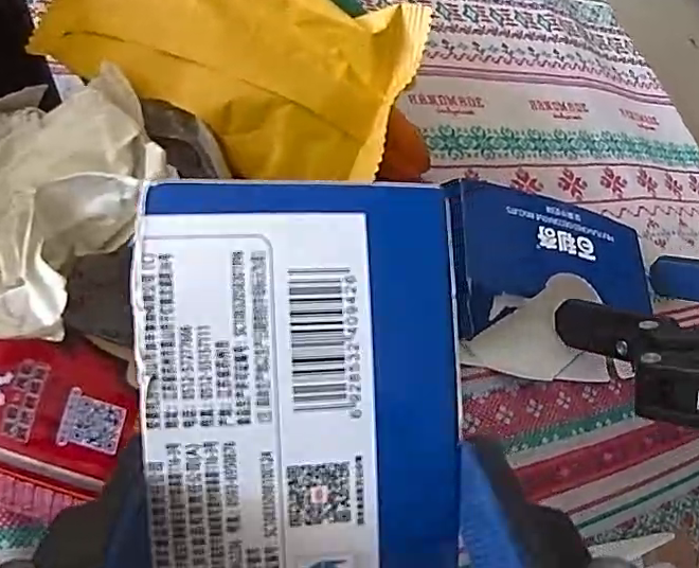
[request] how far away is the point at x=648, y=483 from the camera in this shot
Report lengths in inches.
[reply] 9.2 inches
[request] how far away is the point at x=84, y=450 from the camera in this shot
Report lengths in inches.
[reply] 5.2 inches
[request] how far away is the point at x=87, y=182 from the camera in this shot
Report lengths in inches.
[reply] 5.8 inches
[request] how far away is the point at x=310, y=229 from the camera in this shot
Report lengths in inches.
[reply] 4.4 inches
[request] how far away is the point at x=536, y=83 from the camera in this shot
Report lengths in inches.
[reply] 13.0 inches
